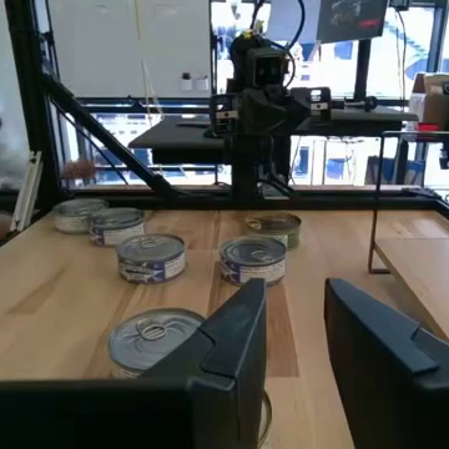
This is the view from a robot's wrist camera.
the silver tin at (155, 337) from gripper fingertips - 26.9 cm
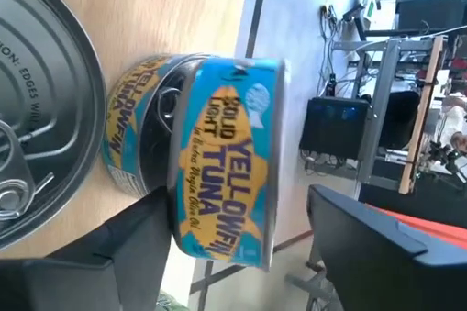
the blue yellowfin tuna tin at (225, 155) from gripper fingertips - 2.6 cm
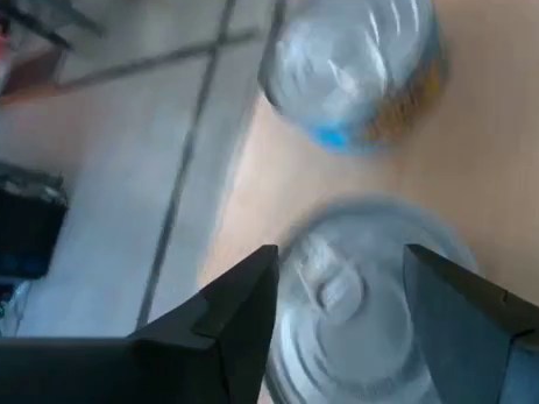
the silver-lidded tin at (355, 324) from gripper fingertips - 2.9 cm
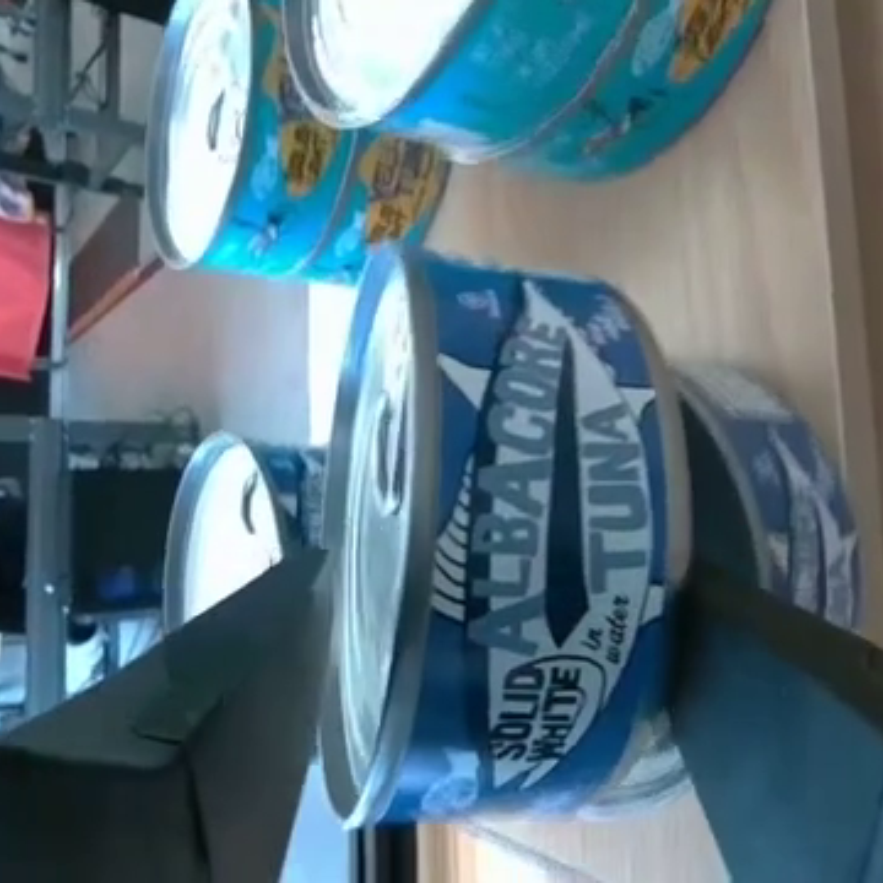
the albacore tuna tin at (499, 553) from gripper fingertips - 2.7 cm
